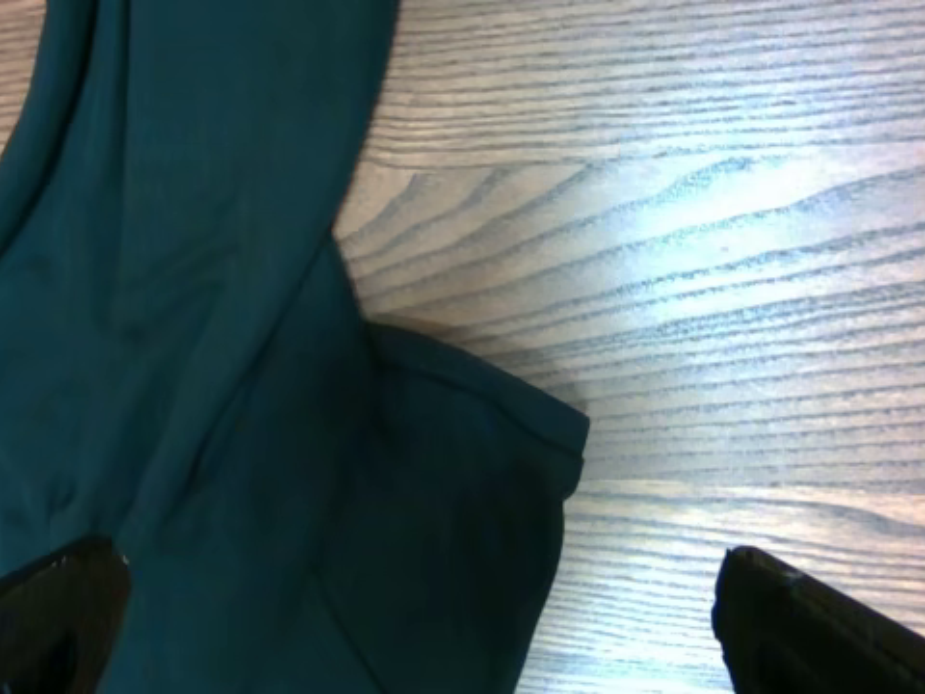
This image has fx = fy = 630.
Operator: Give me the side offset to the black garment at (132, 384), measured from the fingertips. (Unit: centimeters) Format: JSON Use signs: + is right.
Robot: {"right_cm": -11.6}
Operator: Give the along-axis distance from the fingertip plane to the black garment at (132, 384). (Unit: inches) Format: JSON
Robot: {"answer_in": 5.8}
